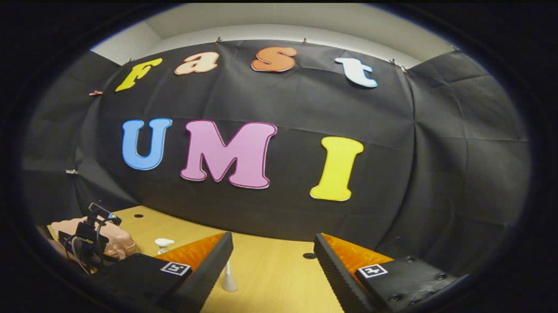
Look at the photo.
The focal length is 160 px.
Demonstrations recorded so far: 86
Give an estimate of the distance between the surface at (208, 259) and the surface at (312, 74). [millimeters]

737 mm

What is the true 3D distance from the surface at (333, 151) to the point at (228, 280) (millimeters)?

601 mm

Is the surface at (333, 151) farther from the camera than the surface at (166, 259)? (yes/no)

yes

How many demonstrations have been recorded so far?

So far, 86 demonstrations have been recorded.

How far does the camera sit from the point at (228, 280) (millimeters)?

273 mm

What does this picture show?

A fisheye view shows a two-fingered gripper over a light wooden surface, facing a black cloth backdrop with colourful letters spelling "Fast UMI".

